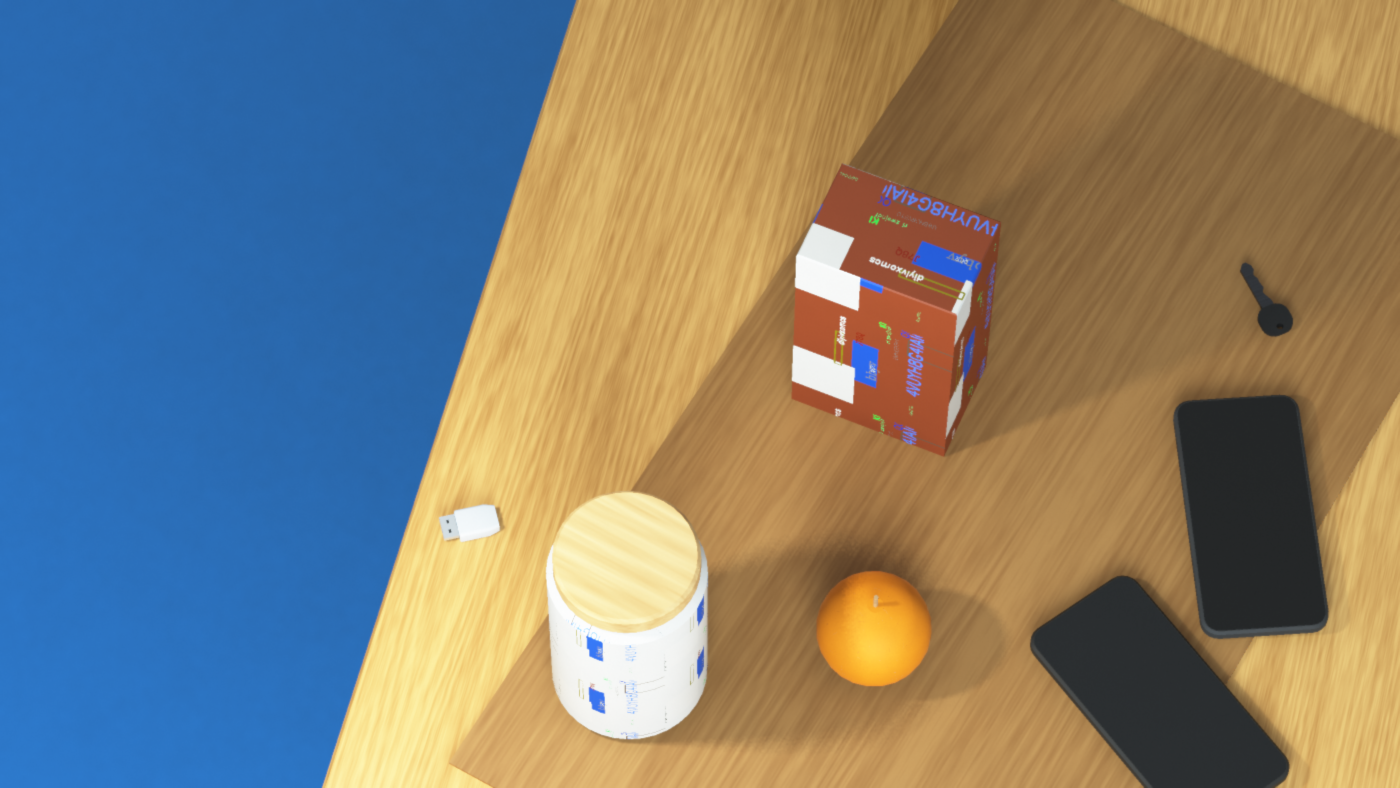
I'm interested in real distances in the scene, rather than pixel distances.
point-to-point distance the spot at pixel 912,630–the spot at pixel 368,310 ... 4 ft
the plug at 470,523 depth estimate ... 9 ft
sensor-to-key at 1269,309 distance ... 10 ft
